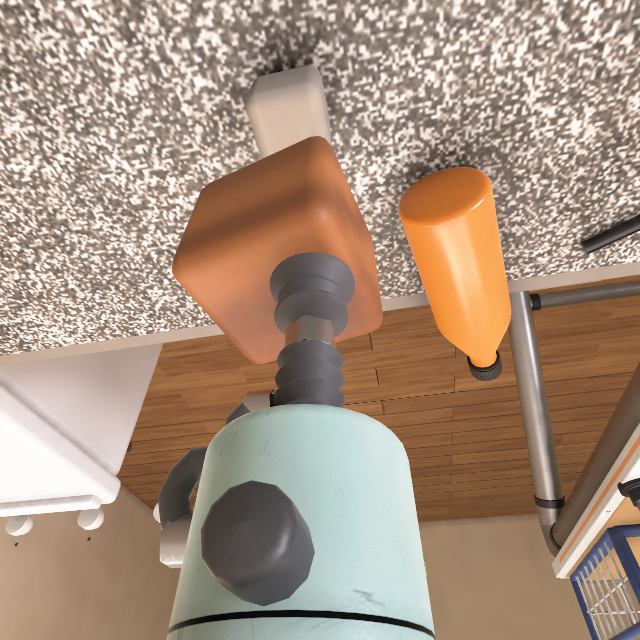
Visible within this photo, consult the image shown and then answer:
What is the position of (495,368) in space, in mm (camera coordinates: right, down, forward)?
(166, 46, 401)

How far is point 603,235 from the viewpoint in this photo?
337 mm

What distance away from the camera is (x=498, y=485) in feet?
9.17

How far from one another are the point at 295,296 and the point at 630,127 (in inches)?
11.98

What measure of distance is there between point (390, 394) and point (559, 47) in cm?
189.2

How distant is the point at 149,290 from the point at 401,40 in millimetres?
282

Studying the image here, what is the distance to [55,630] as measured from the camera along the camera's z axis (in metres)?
2.13

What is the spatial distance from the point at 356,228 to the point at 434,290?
197 millimetres

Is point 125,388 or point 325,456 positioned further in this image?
point 125,388

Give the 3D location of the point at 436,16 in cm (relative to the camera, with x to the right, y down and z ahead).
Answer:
(6.6, -17.3, 24.1)

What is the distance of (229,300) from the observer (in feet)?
0.42

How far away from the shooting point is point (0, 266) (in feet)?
1.21

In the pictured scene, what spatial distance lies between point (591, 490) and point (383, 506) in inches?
27.91

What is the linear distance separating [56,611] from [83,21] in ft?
9.18

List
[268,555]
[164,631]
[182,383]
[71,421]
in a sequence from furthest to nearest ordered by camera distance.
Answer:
[164,631], [182,383], [71,421], [268,555]

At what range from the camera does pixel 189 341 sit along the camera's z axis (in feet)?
5.85

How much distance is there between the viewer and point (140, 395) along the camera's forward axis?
0.95 m

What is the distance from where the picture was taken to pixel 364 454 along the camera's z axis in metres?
0.07

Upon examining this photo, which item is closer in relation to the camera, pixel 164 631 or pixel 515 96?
pixel 515 96

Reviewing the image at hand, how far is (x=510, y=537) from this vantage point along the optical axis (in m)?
3.08

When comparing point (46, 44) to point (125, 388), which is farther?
point (125, 388)

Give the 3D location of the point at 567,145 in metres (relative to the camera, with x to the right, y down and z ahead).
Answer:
(0.171, -0.121, 0.294)

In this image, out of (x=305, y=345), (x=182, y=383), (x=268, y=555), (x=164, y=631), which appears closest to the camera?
(x=268, y=555)
